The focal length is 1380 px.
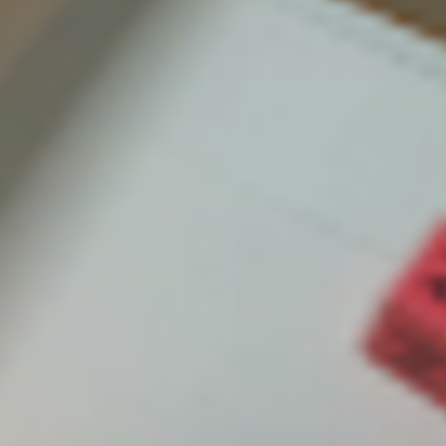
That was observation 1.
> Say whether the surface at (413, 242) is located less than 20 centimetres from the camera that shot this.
no
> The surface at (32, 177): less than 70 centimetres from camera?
yes
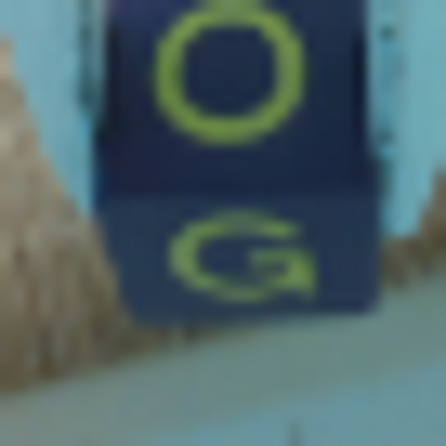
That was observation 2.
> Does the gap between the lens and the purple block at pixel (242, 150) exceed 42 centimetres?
no
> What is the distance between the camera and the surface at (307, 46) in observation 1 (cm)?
approximately 44.6 centimetres
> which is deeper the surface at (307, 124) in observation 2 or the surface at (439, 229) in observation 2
the surface at (439, 229) in observation 2
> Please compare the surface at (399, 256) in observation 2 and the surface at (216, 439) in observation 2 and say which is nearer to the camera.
the surface at (399, 256) in observation 2
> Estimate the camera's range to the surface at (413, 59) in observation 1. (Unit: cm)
approximately 44.4 centimetres
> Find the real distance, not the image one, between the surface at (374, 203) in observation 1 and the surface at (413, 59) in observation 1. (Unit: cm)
approximately 5.8 centimetres
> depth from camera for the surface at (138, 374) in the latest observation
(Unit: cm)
approximately 22.2 centimetres
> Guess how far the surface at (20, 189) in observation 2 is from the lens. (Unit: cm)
approximately 23.7 centimetres
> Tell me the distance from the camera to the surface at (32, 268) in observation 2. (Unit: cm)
approximately 23.0 centimetres
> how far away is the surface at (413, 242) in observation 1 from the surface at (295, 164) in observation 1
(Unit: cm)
approximately 4.4 centimetres
